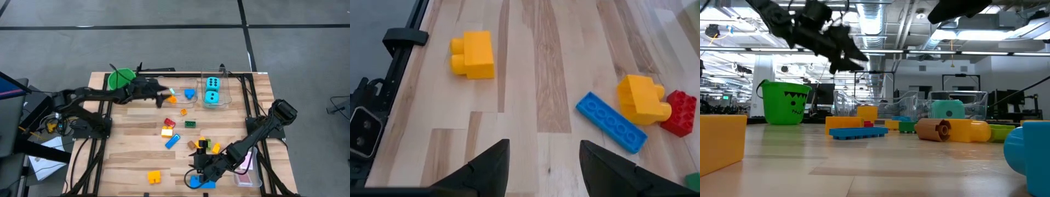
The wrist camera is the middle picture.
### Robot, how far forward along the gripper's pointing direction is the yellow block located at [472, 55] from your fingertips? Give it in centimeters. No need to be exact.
18 centimeters

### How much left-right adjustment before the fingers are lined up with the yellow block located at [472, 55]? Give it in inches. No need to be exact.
3 inches left

